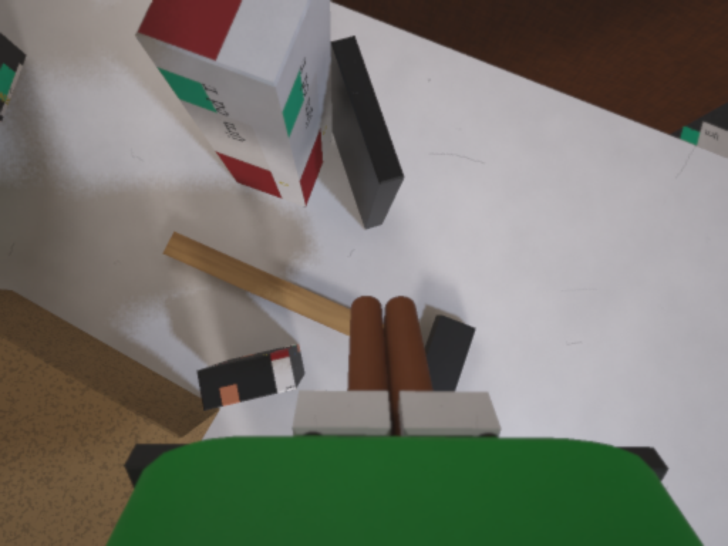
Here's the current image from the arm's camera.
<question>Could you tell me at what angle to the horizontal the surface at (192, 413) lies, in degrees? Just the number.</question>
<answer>90</answer>
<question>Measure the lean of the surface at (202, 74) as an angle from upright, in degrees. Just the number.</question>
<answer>0</answer>
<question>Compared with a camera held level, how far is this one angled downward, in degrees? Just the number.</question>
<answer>82</answer>
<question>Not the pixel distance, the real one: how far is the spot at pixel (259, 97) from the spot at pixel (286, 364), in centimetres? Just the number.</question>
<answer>10.6</answer>
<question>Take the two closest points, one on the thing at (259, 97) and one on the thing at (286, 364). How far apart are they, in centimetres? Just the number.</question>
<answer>7.9</answer>
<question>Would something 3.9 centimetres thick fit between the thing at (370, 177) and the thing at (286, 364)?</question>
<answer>Yes.</answer>
